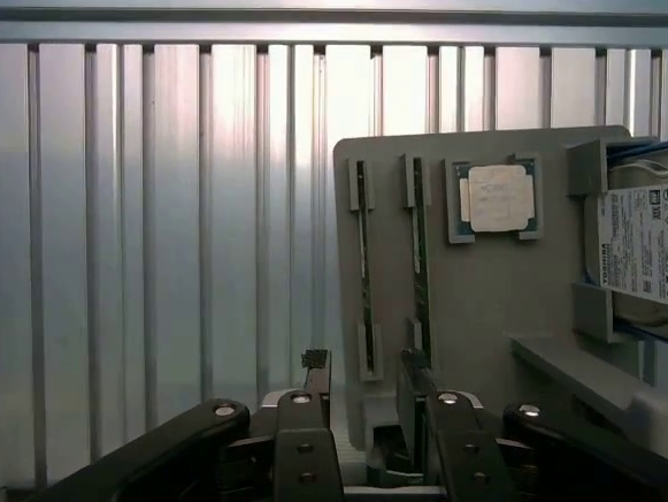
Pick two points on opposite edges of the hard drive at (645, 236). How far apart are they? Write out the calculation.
Physical size ≈ 10.7 cm
Endpoints: (645, 145), (645, 333)
Apparent size = 333 - 145 = 188 px
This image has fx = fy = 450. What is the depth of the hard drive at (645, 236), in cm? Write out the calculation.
Distance from the camera = focal length · physical size / apparent size = 450 · 10.7 / 188 = 25.6 cm
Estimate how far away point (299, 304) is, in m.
0.32
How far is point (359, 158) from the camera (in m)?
0.29
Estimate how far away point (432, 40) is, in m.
0.32
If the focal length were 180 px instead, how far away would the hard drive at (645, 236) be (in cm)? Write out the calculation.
Distance from the camera = focal length · physical size / apparent size = 180 · 10.7 / 188 = 10.2 cm
